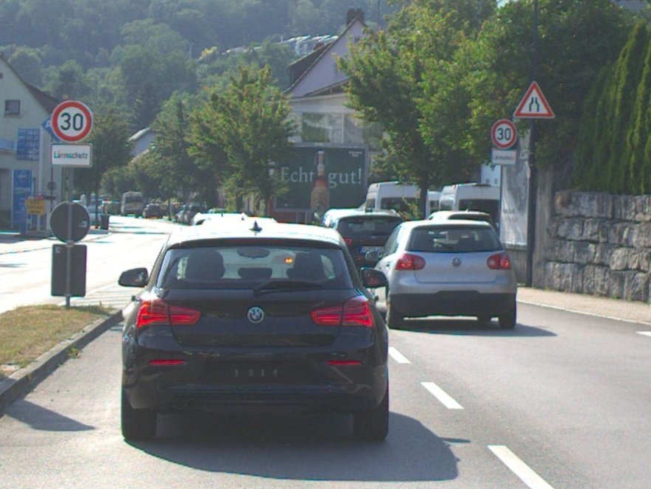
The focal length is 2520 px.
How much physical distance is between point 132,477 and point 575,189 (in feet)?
126

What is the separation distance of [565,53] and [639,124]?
4.52m

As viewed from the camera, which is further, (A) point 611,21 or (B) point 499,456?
(A) point 611,21

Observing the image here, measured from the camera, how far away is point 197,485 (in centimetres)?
1384

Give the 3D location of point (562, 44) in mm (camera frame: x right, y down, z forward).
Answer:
(4901, -4107, 52360)

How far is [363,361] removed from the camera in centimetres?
1568

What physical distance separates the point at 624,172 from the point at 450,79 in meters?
10.1

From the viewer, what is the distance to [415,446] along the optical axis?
16.5 metres

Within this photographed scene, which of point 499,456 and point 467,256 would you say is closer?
point 499,456

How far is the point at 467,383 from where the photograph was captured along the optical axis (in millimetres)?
22650

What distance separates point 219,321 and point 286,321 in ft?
1.39

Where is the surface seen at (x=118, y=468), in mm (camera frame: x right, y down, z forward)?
(-1230, 1324, 15006)

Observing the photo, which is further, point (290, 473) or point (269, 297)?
point (269, 297)

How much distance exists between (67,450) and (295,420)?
145cm

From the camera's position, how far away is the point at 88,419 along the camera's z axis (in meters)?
18.1

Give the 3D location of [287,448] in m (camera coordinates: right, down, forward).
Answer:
(-0.24, 1.30, 16.13)

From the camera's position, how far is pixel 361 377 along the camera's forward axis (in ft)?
51.5

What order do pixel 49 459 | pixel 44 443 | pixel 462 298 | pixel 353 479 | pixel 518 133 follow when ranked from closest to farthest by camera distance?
pixel 353 479 → pixel 49 459 → pixel 44 443 → pixel 462 298 → pixel 518 133

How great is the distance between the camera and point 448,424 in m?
18.1

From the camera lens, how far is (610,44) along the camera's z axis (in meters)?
52.4

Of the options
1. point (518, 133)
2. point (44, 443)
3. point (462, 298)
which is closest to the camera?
point (44, 443)

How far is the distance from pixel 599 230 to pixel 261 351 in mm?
34331

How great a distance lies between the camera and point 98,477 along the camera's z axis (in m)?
14.4
